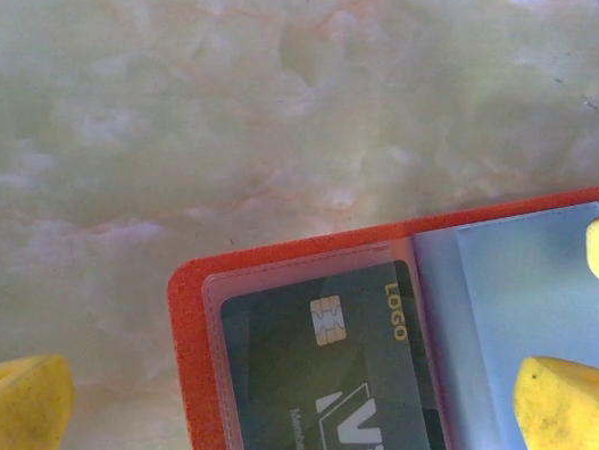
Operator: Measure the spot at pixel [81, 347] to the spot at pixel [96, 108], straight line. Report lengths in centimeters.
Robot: 7
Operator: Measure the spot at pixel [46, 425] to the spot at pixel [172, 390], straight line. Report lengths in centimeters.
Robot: 4
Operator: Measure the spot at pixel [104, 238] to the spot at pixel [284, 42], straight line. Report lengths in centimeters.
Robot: 8
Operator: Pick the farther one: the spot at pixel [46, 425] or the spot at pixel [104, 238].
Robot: spot at pixel [104, 238]
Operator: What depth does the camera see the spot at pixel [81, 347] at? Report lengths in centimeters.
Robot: 12
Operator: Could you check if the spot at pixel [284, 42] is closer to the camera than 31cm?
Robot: yep
